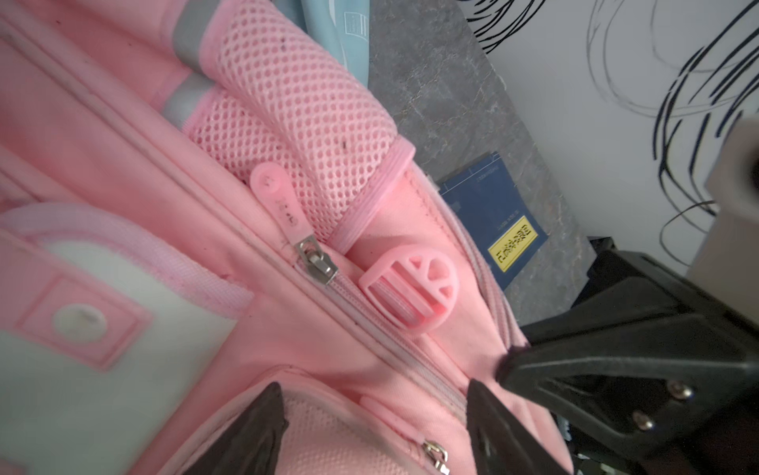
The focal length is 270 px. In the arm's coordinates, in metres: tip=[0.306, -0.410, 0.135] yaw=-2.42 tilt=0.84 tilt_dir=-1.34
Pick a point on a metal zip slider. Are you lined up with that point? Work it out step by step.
Metal zip slider: at (316, 265)
Going straight down, the gripper lands at: (357, 385)
Error right in the image ≈ -0.021 m
Error up in the image ≈ 0.043 m
Image right, in the arm's axes = (cos(yaw), sin(yaw)) = (cos(-2.42), sin(-2.42)) = (-0.751, -0.661)
Image up, in the arm's axes = (-sin(yaw), cos(yaw)) = (0.661, -0.751)
Move = error right × image right + error up × image up = -0.021 × (-0.751, -0.661) + 0.043 × (0.661, -0.751) = (0.044, -0.018) m
Goal = tip + move = (0.306, -0.410) + (0.044, -0.018) = (0.350, -0.428) m
Distance to move = √(0.044² + (-0.018)²) = 0.048 m
Lined up (within 0.02 m)? 0.048 ≥ 0.02, so no
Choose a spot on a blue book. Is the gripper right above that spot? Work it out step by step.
Blue book: at (493, 209)
Going straight down, the gripper lands at: (357, 385)
Error right in the image ≈ 0.222 m
Error up in the image ≈ 0.139 m
Image right, in the arm's axes = (cos(yaw), sin(yaw)) = (cos(-2.42), sin(-2.42)) = (-0.751, -0.661)
Image up, in the arm's axes = (-sin(yaw), cos(yaw)) = (0.661, -0.751)
Move = error right × image right + error up × image up = 0.222 × (-0.751, -0.661) + 0.139 × (0.661, -0.751) = (-0.075, -0.251) m
Goal = tip + move = (0.306, -0.410) + (-0.075, -0.251) = (0.231, -0.661) m
Distance to move = √((-0.075)² + (-0.251)²) = 0.262 m
Lined up (within 0.02 m)? 0.262 ≥ 0.02, so no
